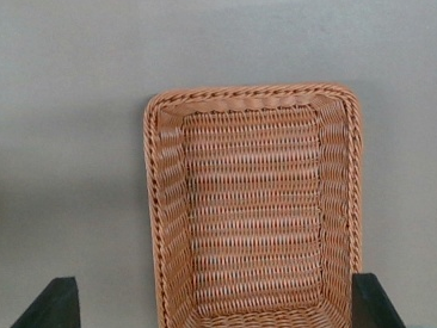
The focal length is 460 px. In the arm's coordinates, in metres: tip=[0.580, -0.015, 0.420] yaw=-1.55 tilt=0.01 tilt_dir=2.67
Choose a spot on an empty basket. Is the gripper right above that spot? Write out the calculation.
Empty basket: at (252, 222)
Going straight down, the gripper lands at: (236, 121)
Offset right in the image ≈ 0.018 m
Offset up in the image ≈ -0.128 m
Image right, in the arm's axes = (cos(yaw), sin(yaw)) = (cos(-1.55), sin(-1.55)) = (0.021, -1.000)
Image up, in the arm's axes = (-sin(yaw), cos(yaw)) = (1.000, 0.021)
Move = offset right · image right + offset up · image up = 0.018 · (0.021, -1.000) + (-0.128) · (1.000, 0.021) = (-0.128, -0.021) m
Target = tip + move = (0.580, -0.015) + (-0.128, -0.021) = (0.452, -0.036) m
Distance to move = √((-0.128)² + (-0.021)²) = 0.130 m
Lined up (within 0.02 m)? 0.130 ≥ 0.02, so no
